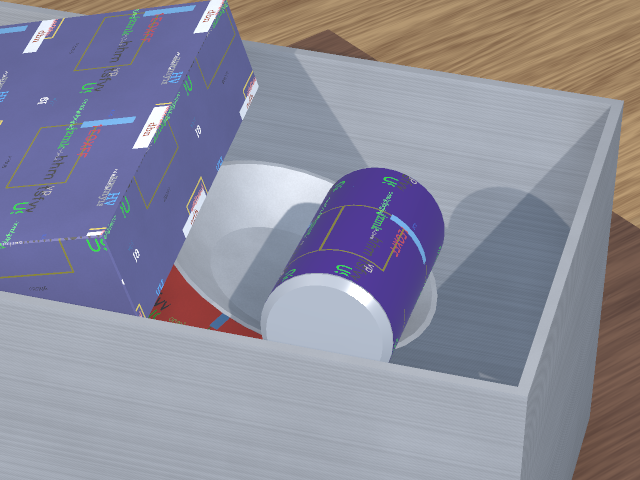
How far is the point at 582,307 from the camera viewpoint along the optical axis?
1.279m

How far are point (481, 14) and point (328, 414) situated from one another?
2.326 metres

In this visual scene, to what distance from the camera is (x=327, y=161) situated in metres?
1.374

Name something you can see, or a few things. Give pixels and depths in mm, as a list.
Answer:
- can (358, 267): 1171 mm

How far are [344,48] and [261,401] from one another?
0.660 metres

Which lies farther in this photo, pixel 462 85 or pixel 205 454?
pixel 462 85

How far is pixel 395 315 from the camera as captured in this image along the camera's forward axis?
1.173 meters

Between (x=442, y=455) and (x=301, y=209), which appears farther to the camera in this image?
(x=301, y=209)

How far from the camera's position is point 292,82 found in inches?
53.15

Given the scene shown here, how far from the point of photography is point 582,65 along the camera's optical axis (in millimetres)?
3315

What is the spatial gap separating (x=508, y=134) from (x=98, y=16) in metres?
0.232

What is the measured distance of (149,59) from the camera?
1.270 meters

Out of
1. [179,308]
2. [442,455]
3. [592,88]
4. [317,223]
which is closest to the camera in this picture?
[442,455]

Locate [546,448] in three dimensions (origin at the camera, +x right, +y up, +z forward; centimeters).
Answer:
(11.3, -10.4, 122.3)

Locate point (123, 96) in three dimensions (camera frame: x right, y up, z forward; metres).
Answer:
(-0.100, 0.073, 1.247)

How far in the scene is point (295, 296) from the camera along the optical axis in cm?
116.6

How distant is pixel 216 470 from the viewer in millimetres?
1179

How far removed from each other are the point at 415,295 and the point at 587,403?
0.233 m
